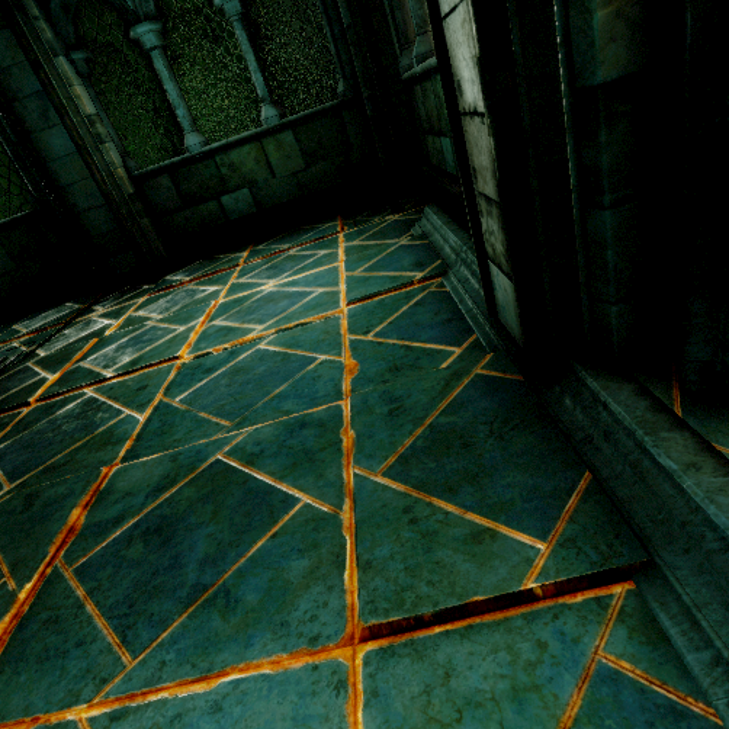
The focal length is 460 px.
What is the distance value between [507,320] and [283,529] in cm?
120

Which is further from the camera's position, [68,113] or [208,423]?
[68,113]

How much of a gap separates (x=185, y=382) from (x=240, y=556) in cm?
161

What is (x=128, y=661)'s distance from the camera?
127cm

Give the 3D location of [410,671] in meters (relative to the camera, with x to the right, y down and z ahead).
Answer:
(0.10, 0.67, 1.03)

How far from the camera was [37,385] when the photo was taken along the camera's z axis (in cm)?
349

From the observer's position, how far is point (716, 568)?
0.93m

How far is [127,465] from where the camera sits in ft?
7.07

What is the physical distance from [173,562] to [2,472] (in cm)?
162

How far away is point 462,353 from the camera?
210 centimetres

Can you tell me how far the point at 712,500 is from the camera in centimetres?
99

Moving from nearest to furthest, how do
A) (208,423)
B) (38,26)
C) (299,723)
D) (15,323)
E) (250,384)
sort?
(299,723) < (208,423) < (250,384) < (38,26) < (15,323)

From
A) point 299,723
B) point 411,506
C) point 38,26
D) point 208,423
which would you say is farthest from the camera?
point 38,26

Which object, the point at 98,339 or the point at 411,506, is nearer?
the point at 411,506

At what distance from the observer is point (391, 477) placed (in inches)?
60.0

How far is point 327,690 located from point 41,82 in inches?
237

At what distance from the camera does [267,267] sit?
458 cm

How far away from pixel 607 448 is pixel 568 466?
0.12 metres

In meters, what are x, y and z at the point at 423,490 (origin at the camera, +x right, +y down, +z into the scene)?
(0.18, 0.38, 1.43)

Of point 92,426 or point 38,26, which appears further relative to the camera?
point 38,26

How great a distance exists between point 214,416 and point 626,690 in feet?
6.44

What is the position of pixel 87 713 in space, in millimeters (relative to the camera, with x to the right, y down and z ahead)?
(-694, 876, 1179)

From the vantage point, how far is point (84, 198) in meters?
5.23
